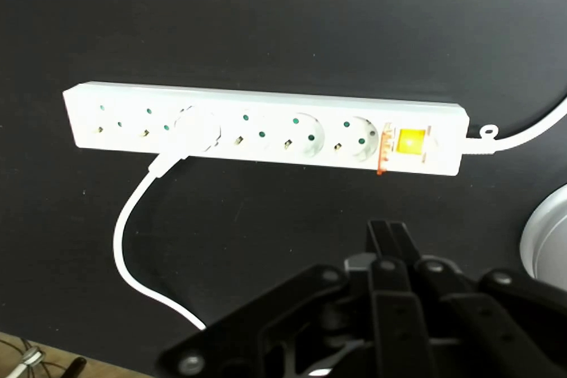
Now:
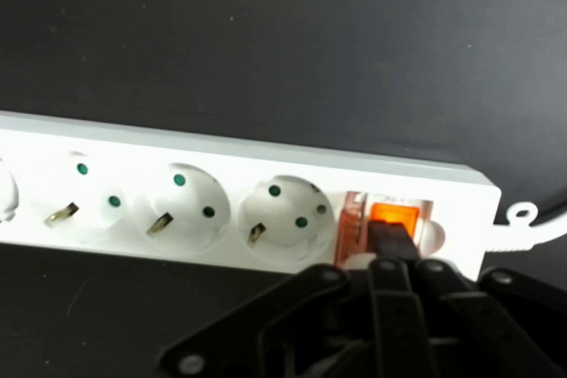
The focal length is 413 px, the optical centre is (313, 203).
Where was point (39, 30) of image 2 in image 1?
[216, 72]
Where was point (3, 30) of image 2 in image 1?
[198, 74]
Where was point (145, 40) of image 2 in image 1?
[269, 71]
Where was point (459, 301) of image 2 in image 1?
on the gripper
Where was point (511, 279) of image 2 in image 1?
on the gripper
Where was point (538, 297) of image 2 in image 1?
on the gripper
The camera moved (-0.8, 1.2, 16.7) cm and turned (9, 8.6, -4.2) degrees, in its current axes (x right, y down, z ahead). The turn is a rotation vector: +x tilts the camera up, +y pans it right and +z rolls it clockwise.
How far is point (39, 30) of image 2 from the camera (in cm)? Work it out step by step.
In image 1: (216, 72)
Lens distortion: small
Corrected for the turn = (216, 72) rotated by (-9, -8.6, 4.2) degrees = (161, 127)
Parallax in x = 161 − 39 = 122 px
Pixels from centre = 161 − 313 = -152 px
Depth = (focal length × move right − pixels from centre × move ahead) / parallax = (413 × (-0.8) − (-152) × 16.7) / 122 = (-330.4 − (-2538.4)) / 122 = 2208 / 122 = 18.1 cm
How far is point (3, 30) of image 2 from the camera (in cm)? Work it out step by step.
In image 1: (198, 74)
Lens distortion: small
Corrected for the turn = (198, 74) rotated by (-9, -8.6, 4.2) degrees = (141, 127)
Parallax in x = 141 − 3 = 138 px
Pixels from centre = 141 − 313 = -172 px
Depth = (focal length × move right − pixels from centre × move ahead) / parallax = (413 × (-0.8) − (-172) × 16.7) / 138 = (-330.4 − (-2872.4)) / 138 = 2542 / 138 = 18.4 cm
